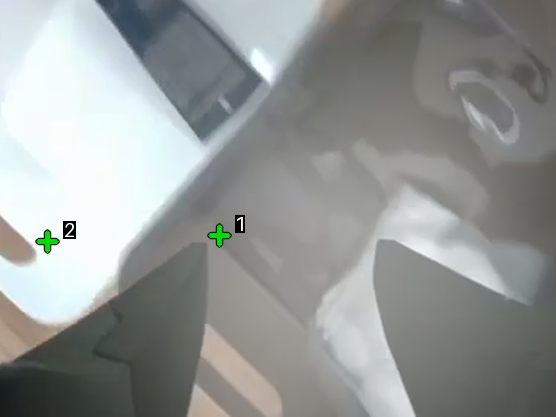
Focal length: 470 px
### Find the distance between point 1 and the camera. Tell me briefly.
The camera sees point 1 at a depth of 26.5 cm.

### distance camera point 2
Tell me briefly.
Relative to the camera, point 2 sits at a depth of 24.0 cm.

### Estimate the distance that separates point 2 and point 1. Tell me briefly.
Between point 2 and point 1, the distance is 9.0 cm.

